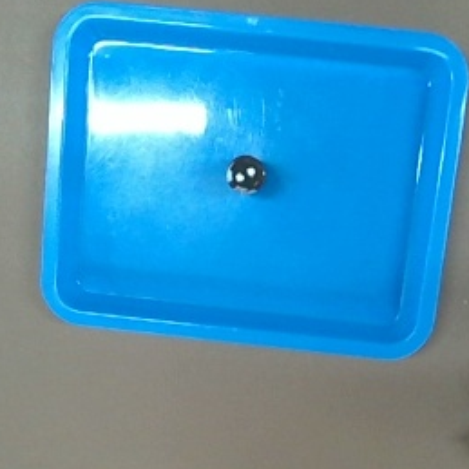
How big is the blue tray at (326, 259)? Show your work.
Physical span ≈ 33.3 cm
Edges: (47, 156), (450, 200)
Span in the image = √((450 - 47)² + (200 - 156)²) = 405 px
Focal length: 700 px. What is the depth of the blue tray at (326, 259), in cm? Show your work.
Depth = focal length · physical span / span in the image = 700 · 33.3 / 405 = 57.6 cm
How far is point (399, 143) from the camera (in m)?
0.59
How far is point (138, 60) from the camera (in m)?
0.58
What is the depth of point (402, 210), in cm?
59.9
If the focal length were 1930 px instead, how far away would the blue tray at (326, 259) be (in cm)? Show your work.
Depth = focal length · physical span / span in the image = 1930 · 33.3 / 405 = 158.7 cm
